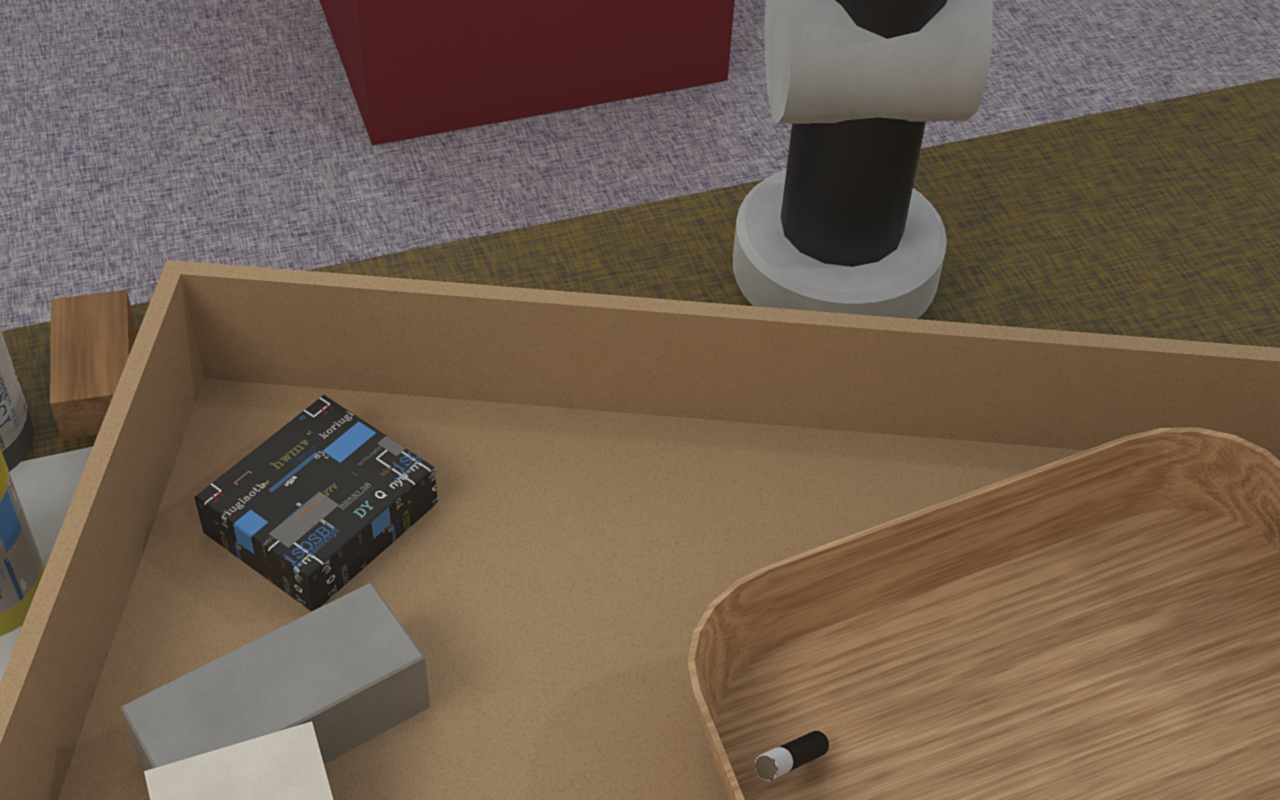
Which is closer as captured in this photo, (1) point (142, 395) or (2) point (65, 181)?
(1) point (142, 395)

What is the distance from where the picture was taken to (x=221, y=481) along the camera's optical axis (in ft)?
2.532

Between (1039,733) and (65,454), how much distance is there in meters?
0.472

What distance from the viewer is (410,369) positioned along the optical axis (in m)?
0.835

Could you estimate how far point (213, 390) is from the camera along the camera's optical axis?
0.847m

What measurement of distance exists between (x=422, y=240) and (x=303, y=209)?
0.149m

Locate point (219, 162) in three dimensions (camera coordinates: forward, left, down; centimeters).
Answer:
(200.2, 49.6, -28.0)

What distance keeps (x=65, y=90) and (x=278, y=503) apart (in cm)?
149.0

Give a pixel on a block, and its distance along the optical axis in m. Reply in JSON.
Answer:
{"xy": [291, 685], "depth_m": 0.686}

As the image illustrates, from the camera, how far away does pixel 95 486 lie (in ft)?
2.332

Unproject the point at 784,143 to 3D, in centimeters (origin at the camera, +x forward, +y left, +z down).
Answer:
(206.1, -17.6, -31.2)

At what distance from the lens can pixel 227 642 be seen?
74.6cm

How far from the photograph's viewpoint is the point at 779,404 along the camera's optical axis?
0.832 metres

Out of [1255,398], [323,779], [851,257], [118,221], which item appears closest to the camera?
[323,779]

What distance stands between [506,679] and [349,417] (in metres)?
0.152

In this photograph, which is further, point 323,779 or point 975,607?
point 975,607

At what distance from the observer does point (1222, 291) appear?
3.035 ft

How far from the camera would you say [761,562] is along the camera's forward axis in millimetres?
786
